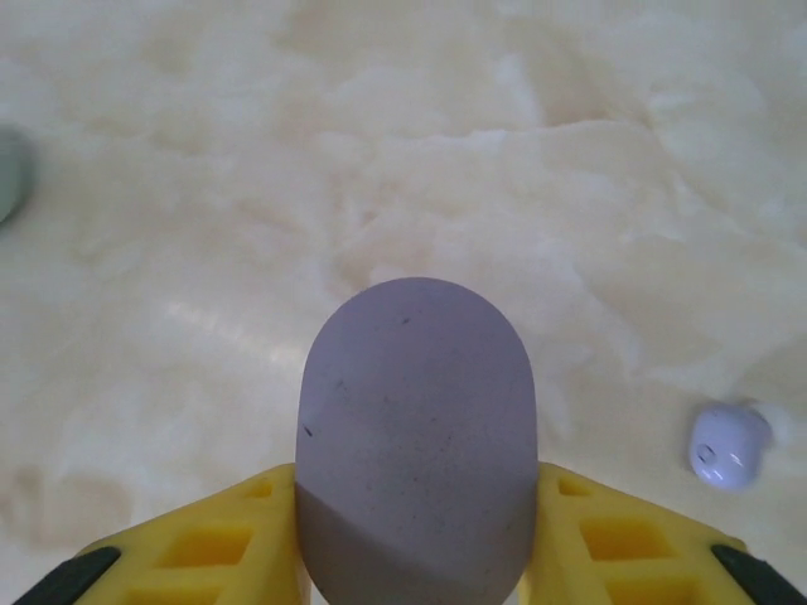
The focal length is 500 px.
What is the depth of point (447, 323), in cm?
8.3
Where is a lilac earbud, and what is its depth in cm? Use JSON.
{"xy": [730, 443], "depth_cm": 12.1}
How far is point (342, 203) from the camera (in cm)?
15.1
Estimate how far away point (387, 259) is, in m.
0.148
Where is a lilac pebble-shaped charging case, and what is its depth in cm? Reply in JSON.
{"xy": [416, 429], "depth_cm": 7.9}
